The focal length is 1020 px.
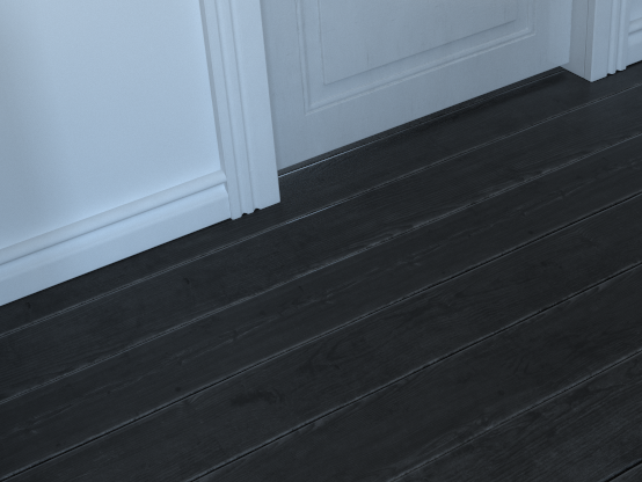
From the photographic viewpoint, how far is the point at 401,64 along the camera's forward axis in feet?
7.93

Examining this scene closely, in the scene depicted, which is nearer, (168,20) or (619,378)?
(619,378)

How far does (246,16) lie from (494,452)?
94 cm

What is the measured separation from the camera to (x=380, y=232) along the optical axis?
2.20 m

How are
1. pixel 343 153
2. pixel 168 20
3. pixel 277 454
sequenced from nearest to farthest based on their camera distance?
pixel 277 454, pixel 168 20, pixel 343 153

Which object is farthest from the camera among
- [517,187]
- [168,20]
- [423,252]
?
[517,187]

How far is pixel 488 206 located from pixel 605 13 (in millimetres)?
688

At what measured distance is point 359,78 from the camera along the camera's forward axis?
237 cm

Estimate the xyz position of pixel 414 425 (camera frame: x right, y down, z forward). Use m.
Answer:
(0.15, 0.30, 1.77)

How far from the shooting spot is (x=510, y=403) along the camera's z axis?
180 centimetres

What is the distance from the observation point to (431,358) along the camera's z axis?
74.4 inches

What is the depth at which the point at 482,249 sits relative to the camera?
83.8 inches

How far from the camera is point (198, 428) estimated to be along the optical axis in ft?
5.86

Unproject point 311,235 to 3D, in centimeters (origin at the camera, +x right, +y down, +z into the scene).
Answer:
(-2, -1, 220)

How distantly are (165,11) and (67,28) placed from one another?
0.65 ft

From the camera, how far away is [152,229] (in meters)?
2.17

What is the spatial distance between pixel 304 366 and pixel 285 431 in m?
0.15

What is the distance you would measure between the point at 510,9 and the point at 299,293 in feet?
3.14

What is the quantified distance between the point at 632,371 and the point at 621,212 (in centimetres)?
47

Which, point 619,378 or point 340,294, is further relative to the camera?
point 340,294

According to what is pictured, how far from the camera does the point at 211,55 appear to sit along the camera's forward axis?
2024 mm

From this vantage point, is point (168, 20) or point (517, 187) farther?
point (517, 187)

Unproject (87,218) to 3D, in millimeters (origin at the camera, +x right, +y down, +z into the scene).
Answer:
(-481, -45, 2095)
